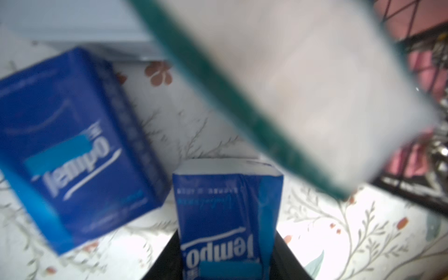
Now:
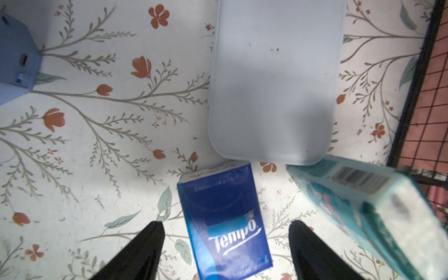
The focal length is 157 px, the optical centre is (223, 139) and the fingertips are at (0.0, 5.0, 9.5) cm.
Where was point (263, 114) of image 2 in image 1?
out of view
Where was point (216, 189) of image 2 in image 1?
[22, 96]
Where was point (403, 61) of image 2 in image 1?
out of view
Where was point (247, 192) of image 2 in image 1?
[79, 95]
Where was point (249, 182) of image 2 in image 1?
[81, 78]
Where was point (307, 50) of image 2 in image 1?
out of view
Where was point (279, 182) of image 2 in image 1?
[180, 100]
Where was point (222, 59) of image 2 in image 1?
out of view
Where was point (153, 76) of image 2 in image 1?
out of view
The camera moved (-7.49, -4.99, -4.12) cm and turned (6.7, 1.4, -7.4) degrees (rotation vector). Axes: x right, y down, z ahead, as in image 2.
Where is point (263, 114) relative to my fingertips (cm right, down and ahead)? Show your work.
Same point in image 1: out of view, so can't triangulate
Depth by eye ≈ 10.4 cm
Right of the camera ≈ 2.7 cm
Down from the camera ≈ -1.5 cm
From the fingertips = (right, down, depth) − fingertips = (2.7, -1.5, 10.4) − (0.0, 5.0, 9.5) = (2.7, -6.5, 0.9) cm
Would closing now pinch that exact spot? no
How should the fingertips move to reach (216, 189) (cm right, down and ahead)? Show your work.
Same point in image 1: (22, 96)
Lens distortion: small
Corrected for the turn = (22, 96) rotated by (-6.7, -1.4, 7.4) degrees = (25, 89)
Shift in x = 25 − 216 = -191 px
Pixels from centre = 25 − 223 = -198 px
Depth = (focal length × move right − pixels from centre × move ahead) / shift = (157 × (-7.49) − (-198) × (-4.12)) / (-191) = (-1175.93 − 815.76) / (-191) = -1991.69 / (-191) = 10.4 cm
Right of the camera ≈ -0.4 cm
Down from the camera ≈ 3.1 cm
From the fingertips = (right, down, depth) − fingertips = (-0.4, 3.1, 10.4) − (0.0, 5.0, 9.5) = (-0.4, -1.9, 0.9) cm
Would closing now pinch that exact spot? no
